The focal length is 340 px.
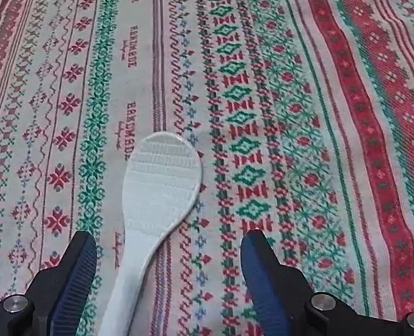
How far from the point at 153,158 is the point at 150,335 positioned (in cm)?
9.7

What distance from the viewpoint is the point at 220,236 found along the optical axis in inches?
6.59

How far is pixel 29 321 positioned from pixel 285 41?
7.98 inches

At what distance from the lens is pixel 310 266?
150mm

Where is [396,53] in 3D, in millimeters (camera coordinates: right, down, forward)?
(121, -70, 180)

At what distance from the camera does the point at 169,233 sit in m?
0.174

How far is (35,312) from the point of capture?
0.230 feet

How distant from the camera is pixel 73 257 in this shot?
0.316 ft

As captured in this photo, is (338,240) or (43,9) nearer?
(338,240)

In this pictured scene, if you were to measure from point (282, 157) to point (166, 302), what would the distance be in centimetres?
9.5

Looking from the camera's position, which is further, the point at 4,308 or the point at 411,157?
the point at 411,157

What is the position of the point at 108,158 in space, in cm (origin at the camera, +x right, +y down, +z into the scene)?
(-6.0, -0.6, 20.0)

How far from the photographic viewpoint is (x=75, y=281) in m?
0.089

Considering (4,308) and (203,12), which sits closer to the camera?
(4,308)

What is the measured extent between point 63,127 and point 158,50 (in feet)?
0.280

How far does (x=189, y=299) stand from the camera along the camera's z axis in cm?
15.6

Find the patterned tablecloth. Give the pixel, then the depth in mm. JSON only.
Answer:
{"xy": [359, 151], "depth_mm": 166}

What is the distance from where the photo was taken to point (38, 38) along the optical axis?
0.871 feet
